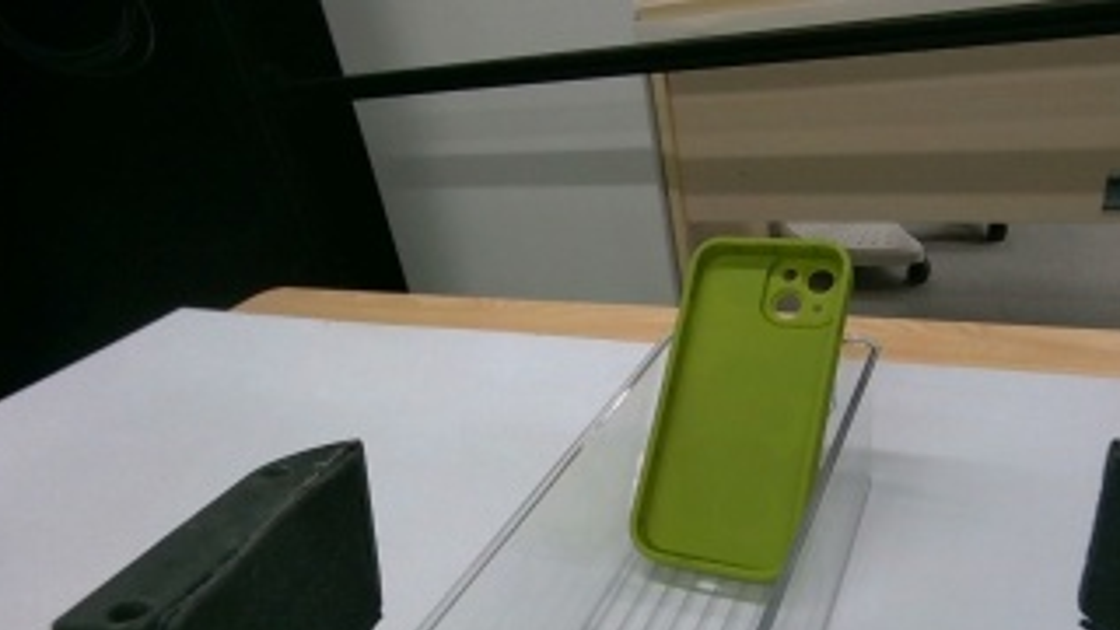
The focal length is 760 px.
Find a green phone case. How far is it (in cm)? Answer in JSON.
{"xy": [736, 407], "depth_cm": 33.7}
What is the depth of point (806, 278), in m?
0.346
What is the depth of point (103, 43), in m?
1.302
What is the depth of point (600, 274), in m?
1.766
